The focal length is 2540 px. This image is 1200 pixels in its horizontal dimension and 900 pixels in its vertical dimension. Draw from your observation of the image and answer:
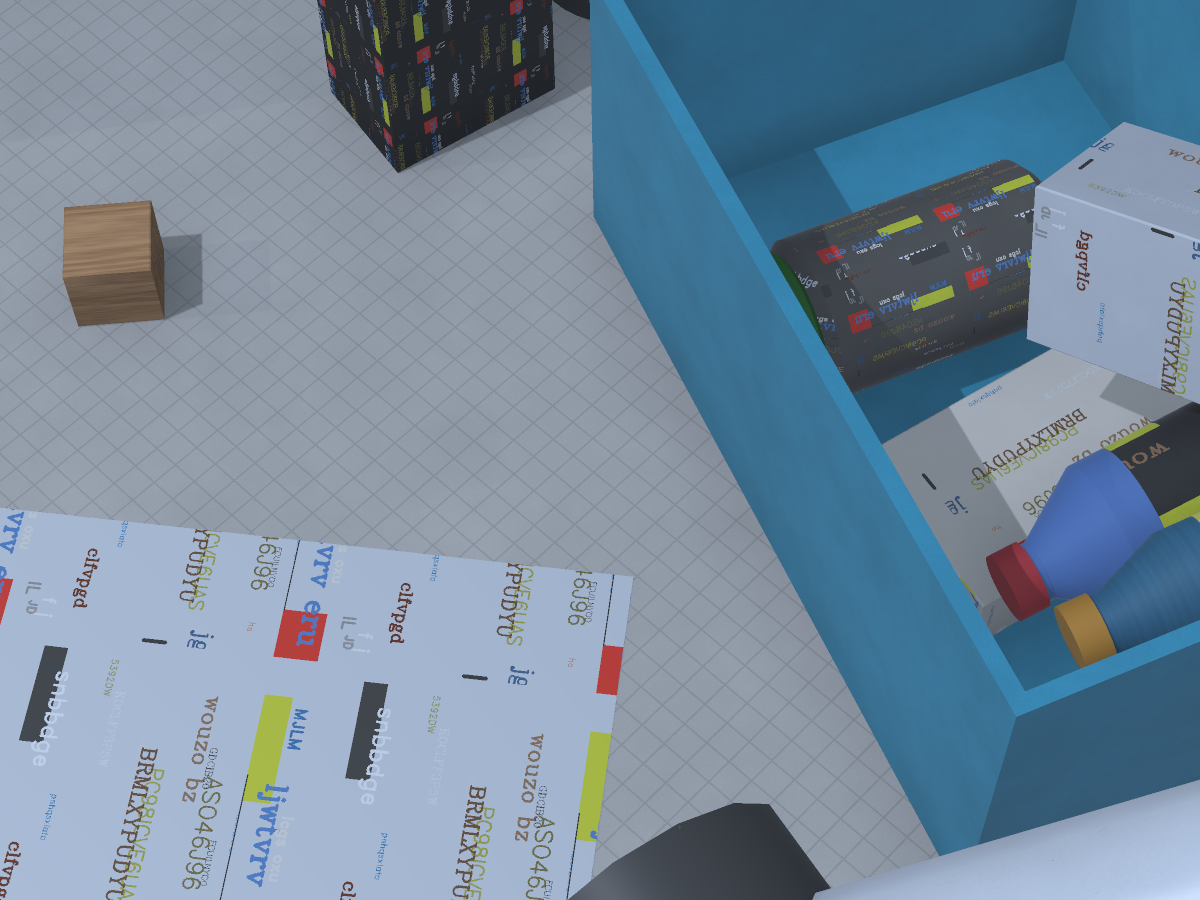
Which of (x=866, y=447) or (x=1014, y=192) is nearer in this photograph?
(x=866, y=447)

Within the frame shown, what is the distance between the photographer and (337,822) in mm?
1059

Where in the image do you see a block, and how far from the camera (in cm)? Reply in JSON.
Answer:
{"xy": [113, 263], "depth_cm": 116.2}

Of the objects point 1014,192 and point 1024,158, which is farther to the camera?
point 1024,158

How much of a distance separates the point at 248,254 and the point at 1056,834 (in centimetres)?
68.5

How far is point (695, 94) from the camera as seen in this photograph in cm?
116.5

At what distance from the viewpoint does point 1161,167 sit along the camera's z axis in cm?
102.1

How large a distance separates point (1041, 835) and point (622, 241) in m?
0.61

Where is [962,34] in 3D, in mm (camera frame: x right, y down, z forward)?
(173, -199, 1214)

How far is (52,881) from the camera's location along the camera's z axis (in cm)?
104.6

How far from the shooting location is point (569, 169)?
1.24m

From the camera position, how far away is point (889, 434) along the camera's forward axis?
1.15 metres

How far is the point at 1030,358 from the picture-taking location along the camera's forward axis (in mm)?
1175

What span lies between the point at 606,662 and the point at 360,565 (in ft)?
0.39

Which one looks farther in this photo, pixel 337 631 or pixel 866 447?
pixel 337 631

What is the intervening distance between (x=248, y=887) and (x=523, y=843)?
0.11 metres

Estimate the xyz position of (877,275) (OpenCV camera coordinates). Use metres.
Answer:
(0.121, -0.076, 1.109)

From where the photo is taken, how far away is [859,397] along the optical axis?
1.16 meters
